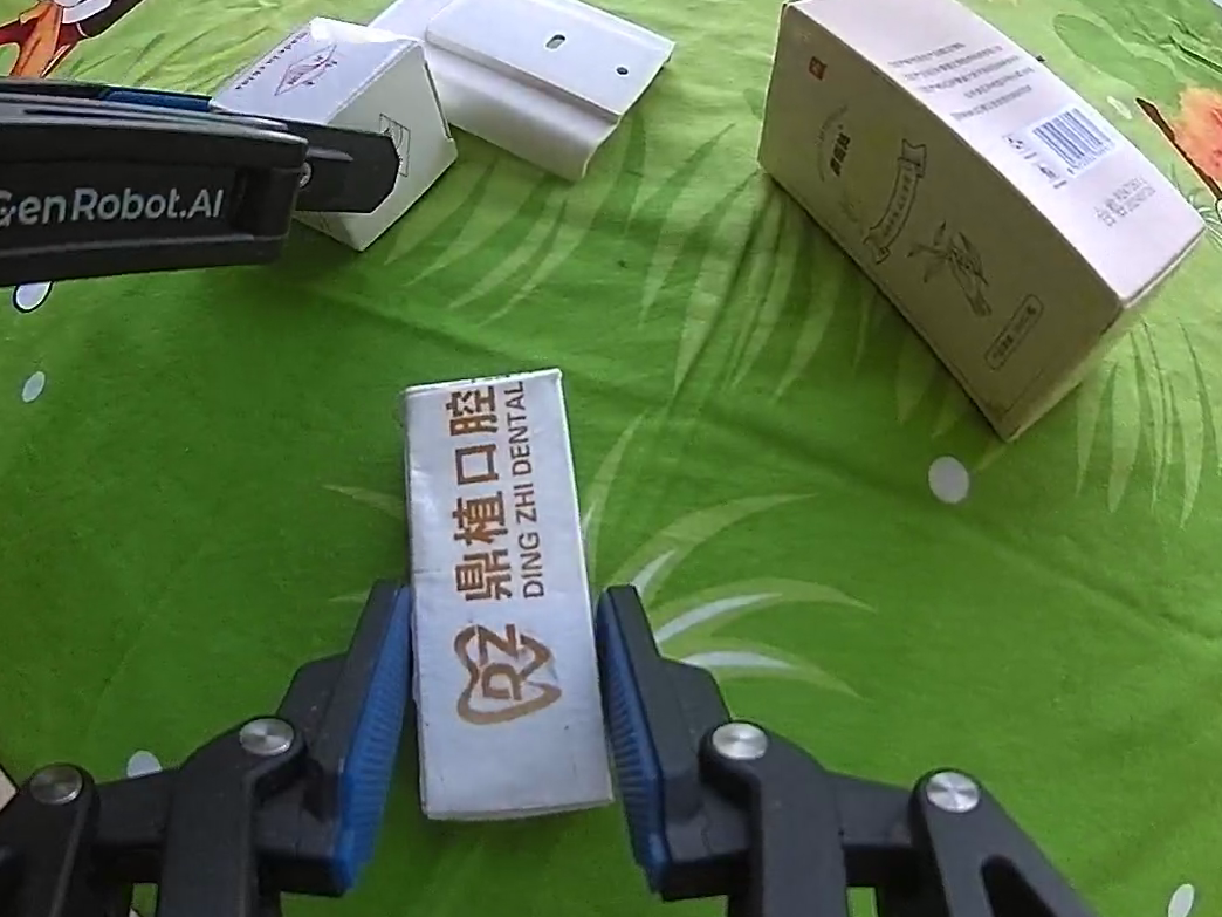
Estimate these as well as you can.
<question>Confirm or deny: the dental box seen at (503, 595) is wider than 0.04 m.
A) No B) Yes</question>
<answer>A</answer>
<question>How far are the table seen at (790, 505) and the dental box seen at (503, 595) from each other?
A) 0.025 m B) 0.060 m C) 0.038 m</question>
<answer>B</answer>
